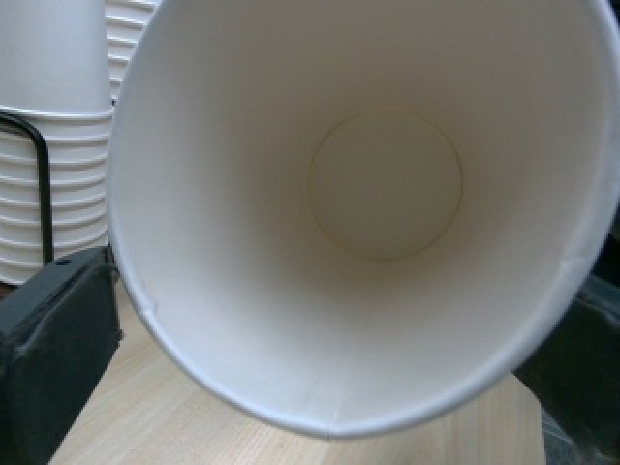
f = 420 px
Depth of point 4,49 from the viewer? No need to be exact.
22 cm.
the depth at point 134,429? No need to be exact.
21 cm.
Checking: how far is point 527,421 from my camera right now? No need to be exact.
28 cm.
